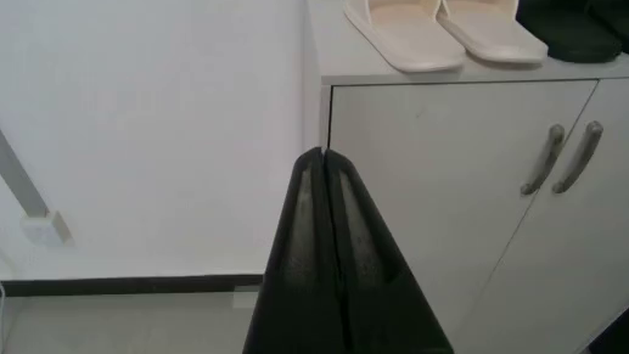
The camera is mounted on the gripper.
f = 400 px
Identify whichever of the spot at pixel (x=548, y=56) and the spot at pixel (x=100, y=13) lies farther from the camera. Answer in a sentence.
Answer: Of the spot at pixel (x=548, y=56) and the spot at pixel (x=100, y=13), the camera is farther from the spot at pixel (x=100, y=13).
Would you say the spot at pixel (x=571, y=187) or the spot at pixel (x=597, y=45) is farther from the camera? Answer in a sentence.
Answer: Depth comparison of the spot at pixel (x=571, y=187) and the spot at pixel (x=597, y=45): the farther is the spot at pixel (x=571, y=187).
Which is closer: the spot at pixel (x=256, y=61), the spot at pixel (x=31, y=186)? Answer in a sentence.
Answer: For the spot at pixel (x=256, y=61) versus the spot at pixel (x=31, y=186), closer to the camera is the spot at pixel (x=256, y=61).
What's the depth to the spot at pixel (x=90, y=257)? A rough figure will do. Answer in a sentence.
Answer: The distance between the lens and the spot at pixel (x=90, y=257) is 929 mm.
